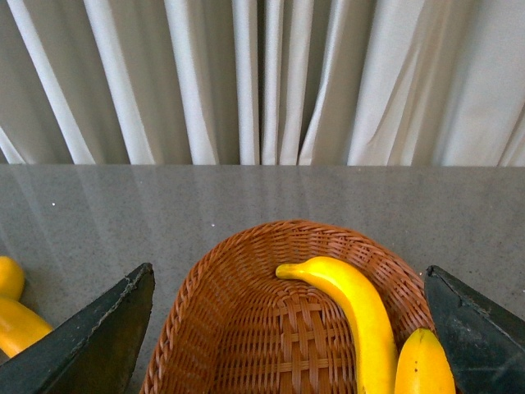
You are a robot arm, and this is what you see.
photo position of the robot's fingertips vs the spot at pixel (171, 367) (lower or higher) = higher
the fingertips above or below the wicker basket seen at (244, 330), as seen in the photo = above
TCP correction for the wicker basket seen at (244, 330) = 1 inch to the left / 9 inches down
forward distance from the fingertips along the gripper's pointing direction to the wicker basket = 6 inches
